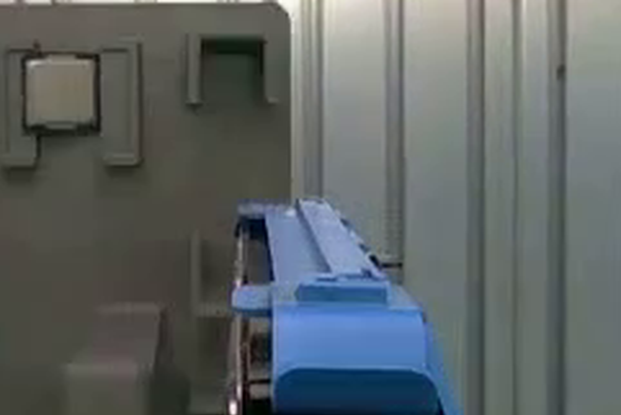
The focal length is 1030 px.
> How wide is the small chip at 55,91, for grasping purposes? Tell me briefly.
Around 3.3 centimeters, I'd say.
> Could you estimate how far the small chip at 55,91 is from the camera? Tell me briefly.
It's 47.1 centimeters away.
